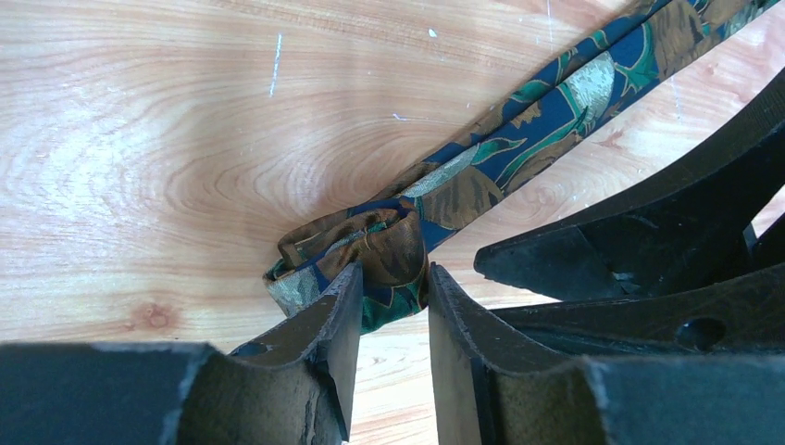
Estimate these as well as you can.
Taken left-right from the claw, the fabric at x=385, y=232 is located 4 millimeters left.
